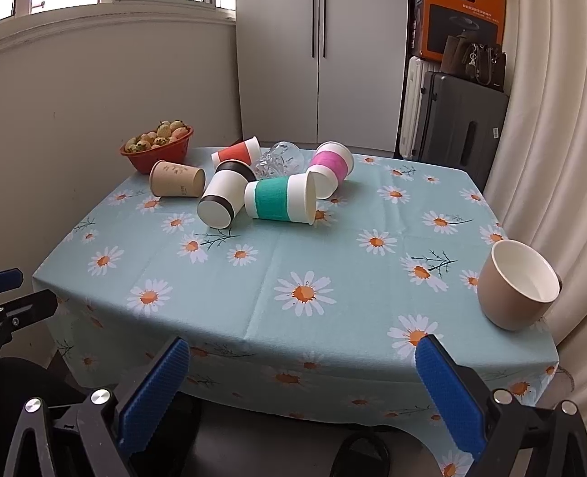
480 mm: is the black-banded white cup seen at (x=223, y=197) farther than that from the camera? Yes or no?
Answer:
No.
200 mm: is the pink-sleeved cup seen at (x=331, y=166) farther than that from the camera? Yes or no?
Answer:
Yes.
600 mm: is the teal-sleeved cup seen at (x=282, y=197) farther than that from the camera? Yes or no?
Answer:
No.
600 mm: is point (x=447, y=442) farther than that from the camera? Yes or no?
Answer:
No.
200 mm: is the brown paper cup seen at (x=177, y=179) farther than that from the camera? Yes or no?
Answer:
Yes.
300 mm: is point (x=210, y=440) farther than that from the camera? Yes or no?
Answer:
Yes.
